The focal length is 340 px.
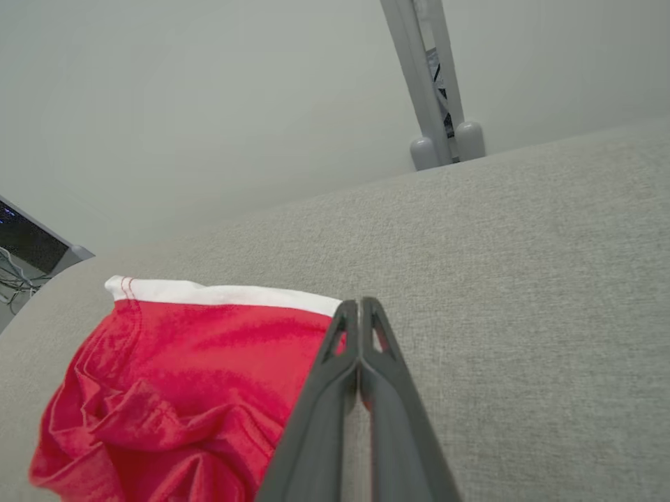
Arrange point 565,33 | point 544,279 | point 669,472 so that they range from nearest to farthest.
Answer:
1. point 669,472
2. point 544,279
3. point 565,33

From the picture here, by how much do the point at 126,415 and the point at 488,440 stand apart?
0.537ft

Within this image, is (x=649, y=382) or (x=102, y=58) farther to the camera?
(x=102, y=58)

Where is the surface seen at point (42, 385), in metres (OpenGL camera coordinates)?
(-0.278, -0.128, -0.330)

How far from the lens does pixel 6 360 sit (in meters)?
0.418

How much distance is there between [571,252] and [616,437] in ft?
0.318

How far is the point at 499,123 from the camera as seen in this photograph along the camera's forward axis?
0.509 metres

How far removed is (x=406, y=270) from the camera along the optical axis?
0.741 ft

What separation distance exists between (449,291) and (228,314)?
12.6cm

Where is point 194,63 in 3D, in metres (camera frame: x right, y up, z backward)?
(-0.211, 0.282, -0.518)

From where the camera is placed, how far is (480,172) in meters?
0.276

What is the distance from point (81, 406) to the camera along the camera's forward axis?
0.183m

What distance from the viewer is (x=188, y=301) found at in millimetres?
196

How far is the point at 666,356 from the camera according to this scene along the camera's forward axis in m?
0.133

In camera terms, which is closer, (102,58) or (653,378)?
(653,378)

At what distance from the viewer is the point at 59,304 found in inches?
17.99

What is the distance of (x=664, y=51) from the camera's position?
0.381 m

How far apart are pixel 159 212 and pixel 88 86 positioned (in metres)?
0.280

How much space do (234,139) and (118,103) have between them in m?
0.202

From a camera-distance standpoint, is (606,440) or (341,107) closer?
(606,440)

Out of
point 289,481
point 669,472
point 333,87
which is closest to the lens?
point 289,481

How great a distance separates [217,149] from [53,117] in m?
0.304

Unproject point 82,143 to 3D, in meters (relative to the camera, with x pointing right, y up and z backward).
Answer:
(-0.484, 0.205, -0.667)
